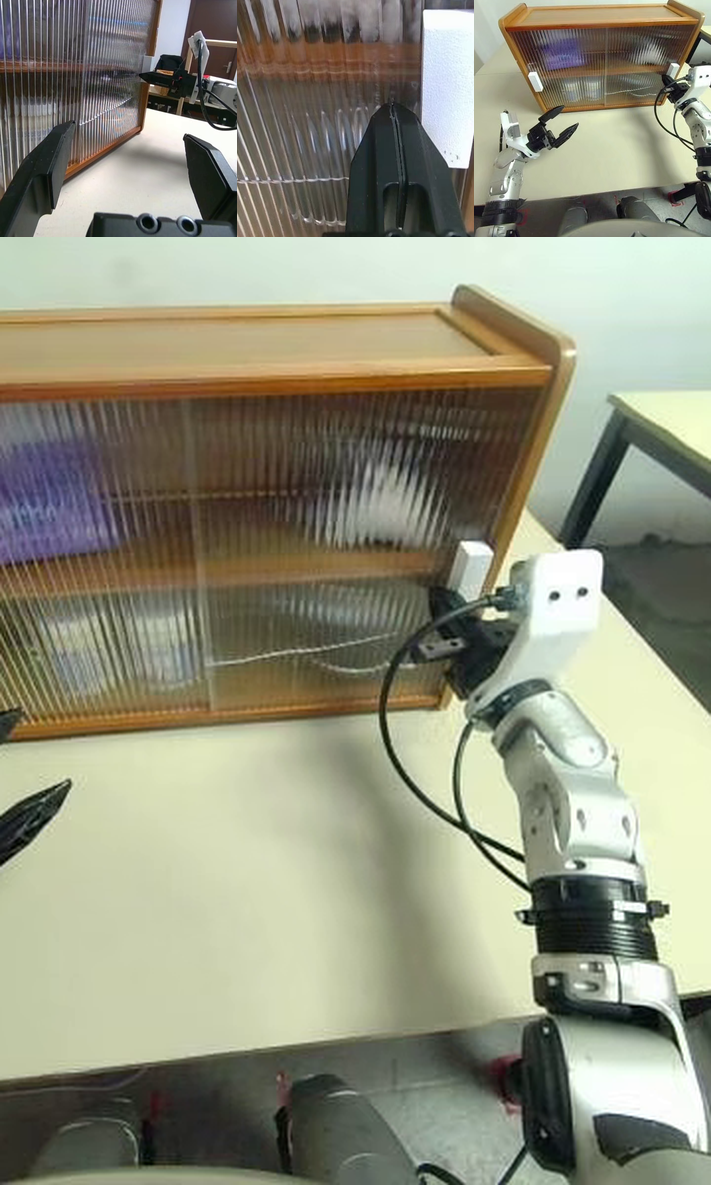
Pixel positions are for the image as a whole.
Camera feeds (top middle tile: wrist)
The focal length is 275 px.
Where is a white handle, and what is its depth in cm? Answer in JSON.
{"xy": [452, 84], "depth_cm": 8.6}
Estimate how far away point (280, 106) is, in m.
0.109
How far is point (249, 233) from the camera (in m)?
0.162
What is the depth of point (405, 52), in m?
0.094
